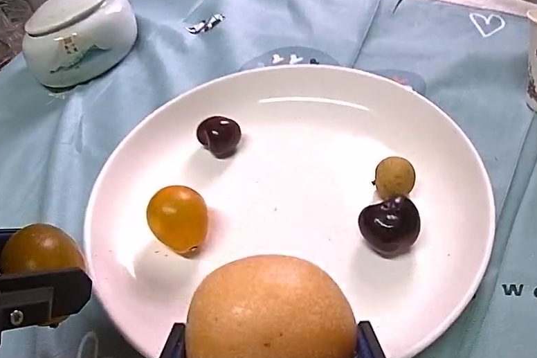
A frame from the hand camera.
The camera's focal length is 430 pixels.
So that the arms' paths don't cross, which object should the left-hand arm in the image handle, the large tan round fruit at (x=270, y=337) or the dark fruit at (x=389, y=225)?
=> the large tan round fruit
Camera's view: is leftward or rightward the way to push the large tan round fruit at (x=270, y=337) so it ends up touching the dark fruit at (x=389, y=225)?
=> rightward
